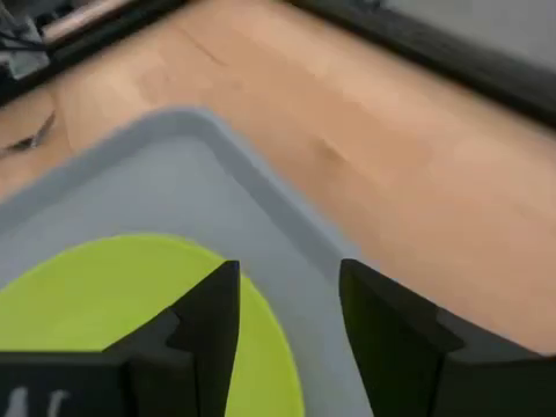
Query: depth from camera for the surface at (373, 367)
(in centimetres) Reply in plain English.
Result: The depth of the surface at (373, 367) is 8.4 cm.
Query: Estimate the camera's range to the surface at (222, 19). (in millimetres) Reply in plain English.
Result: Relative to the camera, the surface at (222, 19) sits at a depth of 474 mm.
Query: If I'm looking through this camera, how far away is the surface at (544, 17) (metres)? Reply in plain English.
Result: The surface at (544, 17) sits 0.353 m from the camera.
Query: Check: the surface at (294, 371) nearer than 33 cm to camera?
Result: Yes.
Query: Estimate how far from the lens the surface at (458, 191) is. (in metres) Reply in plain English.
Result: From the viewpoint of this photo, the surface at (458, 191) is 0.251 m away.
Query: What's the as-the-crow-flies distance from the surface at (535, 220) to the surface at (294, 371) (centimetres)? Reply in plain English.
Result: Between the surface at (535, 220) and the surface at (294, 371), the distance is 16.5 cm.
